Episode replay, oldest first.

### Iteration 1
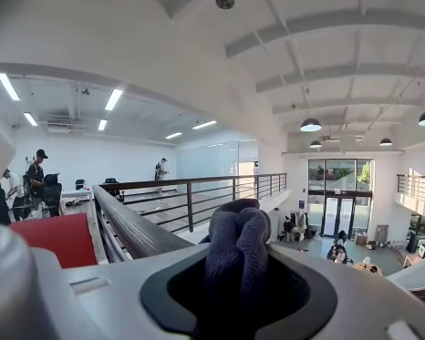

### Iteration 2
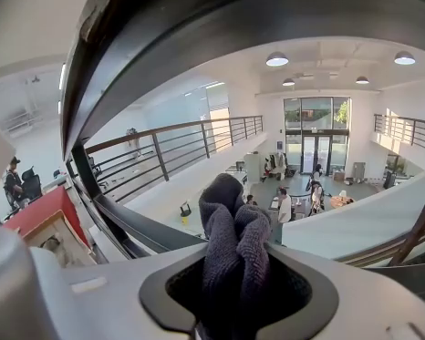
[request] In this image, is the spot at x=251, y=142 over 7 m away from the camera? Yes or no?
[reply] no
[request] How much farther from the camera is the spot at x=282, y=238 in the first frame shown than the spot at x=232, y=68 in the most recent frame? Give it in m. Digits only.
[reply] 2.30
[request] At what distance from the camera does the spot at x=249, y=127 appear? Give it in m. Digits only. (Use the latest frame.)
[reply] 5.60
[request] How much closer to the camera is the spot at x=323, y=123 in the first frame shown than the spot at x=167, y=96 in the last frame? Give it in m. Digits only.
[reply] 1.41
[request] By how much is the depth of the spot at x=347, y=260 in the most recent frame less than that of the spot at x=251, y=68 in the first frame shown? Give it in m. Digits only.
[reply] 1.73
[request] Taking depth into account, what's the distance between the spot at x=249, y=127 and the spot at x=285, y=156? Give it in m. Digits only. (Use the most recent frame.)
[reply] 2.81
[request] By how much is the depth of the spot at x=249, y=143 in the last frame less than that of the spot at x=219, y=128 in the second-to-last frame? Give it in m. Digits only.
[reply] 1.04
